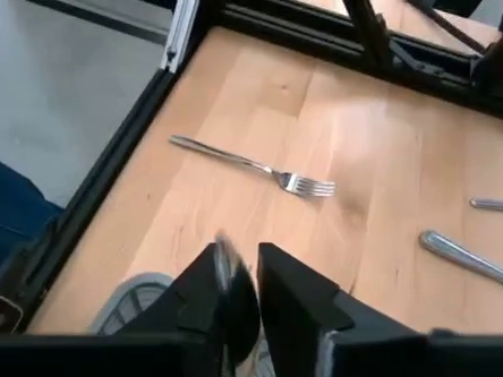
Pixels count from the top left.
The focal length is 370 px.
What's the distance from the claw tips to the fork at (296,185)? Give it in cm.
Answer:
27.2
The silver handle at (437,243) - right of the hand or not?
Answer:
yes
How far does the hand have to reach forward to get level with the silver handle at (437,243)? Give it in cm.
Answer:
21.4
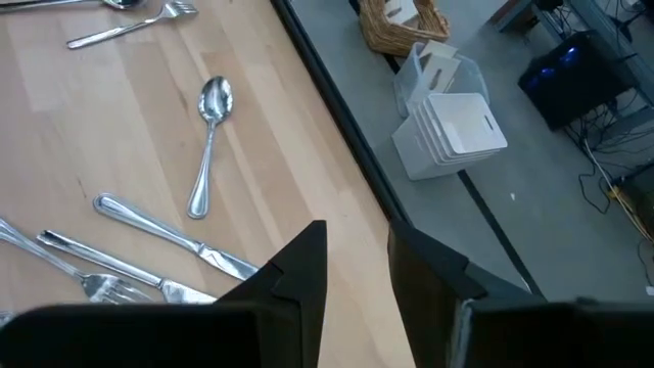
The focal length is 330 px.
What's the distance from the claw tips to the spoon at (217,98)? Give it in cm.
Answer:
35.2
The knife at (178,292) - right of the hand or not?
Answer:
no
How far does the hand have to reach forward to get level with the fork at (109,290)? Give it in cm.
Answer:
14.8
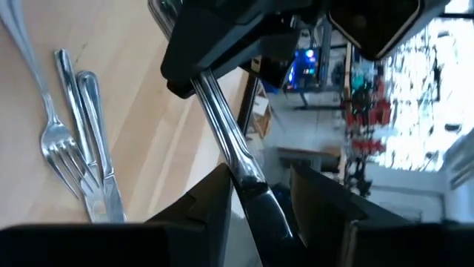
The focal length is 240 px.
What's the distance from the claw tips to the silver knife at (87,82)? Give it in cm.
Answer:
21.8
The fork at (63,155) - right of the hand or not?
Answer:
no
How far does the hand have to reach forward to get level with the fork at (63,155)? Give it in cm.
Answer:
10.5
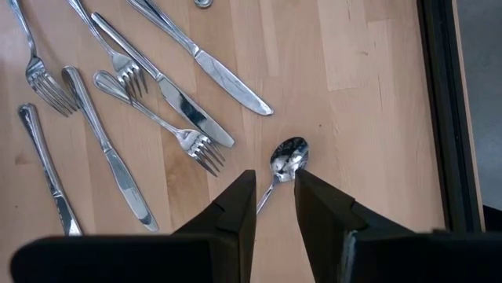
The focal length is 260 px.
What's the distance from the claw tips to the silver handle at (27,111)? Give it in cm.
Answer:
34.4
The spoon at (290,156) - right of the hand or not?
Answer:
yes
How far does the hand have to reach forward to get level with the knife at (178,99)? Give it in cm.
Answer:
19.0
